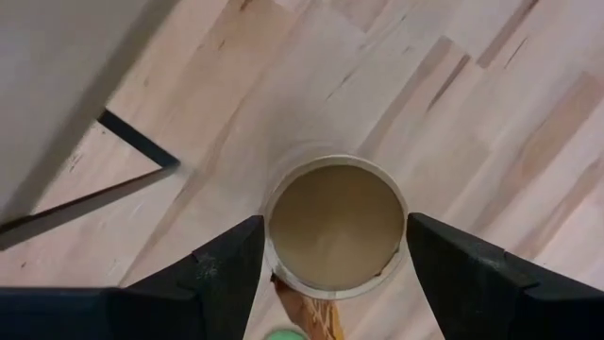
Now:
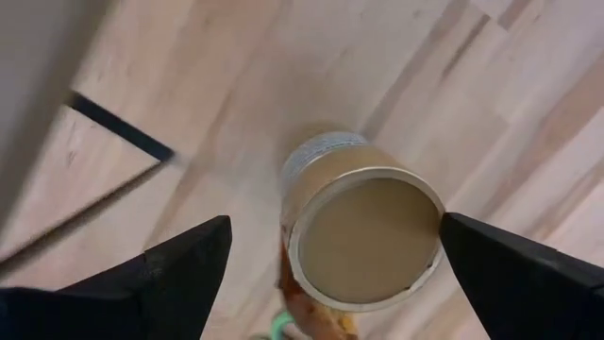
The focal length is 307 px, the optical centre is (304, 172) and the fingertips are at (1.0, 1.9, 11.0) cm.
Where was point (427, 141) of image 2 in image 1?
[418, 162]
